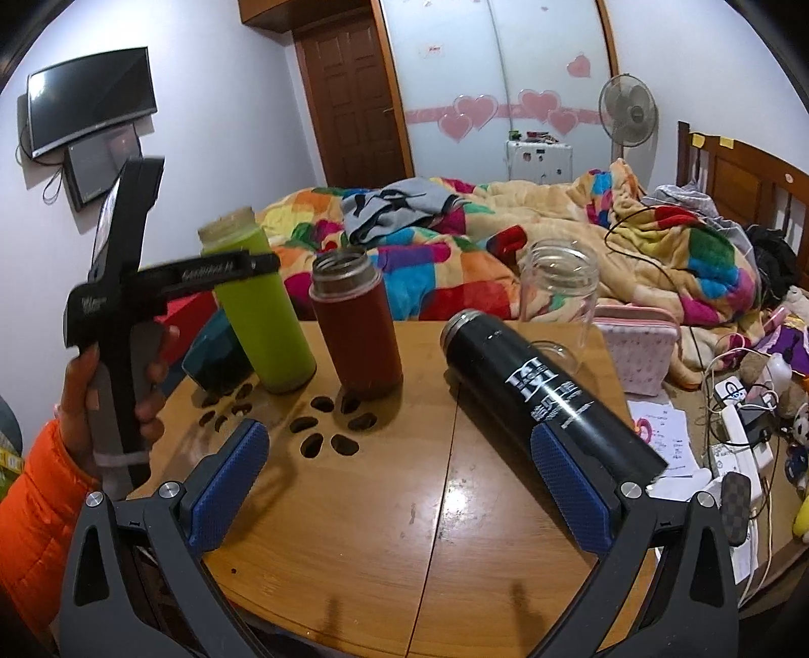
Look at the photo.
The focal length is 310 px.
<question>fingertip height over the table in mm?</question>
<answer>I'd estimate 105 mm.</answer>
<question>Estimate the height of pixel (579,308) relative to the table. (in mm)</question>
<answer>It's 80 mm up.</answer>
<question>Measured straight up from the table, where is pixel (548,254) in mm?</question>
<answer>It's 110 mm up.</answer>
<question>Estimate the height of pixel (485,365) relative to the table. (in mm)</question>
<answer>Its height is 52 mm.</answer>
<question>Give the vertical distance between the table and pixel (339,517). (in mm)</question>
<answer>Its height is 0 mm.</answer>
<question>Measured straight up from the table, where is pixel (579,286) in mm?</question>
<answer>It's 99 mm up.</answer>
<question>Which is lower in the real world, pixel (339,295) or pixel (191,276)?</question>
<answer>Pixel (339,295) is lower.</answer>
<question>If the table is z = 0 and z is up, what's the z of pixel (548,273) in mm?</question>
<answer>Its height is 101 mm.</answer>
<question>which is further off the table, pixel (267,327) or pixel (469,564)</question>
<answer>Pixel (267,327) is higher.</answer>
